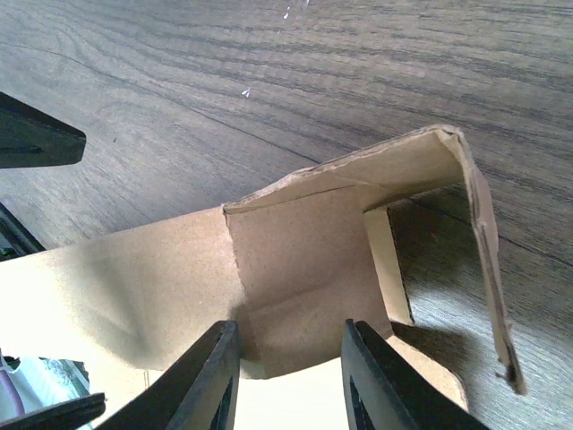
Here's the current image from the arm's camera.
how far left right up down to get on the cardboard box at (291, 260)
No need to be exact. -> right by 0mm and up by 20mm
How much reach is still needed along the approach axis to get level with the cardboard box? No need to be exact. -> 9mm
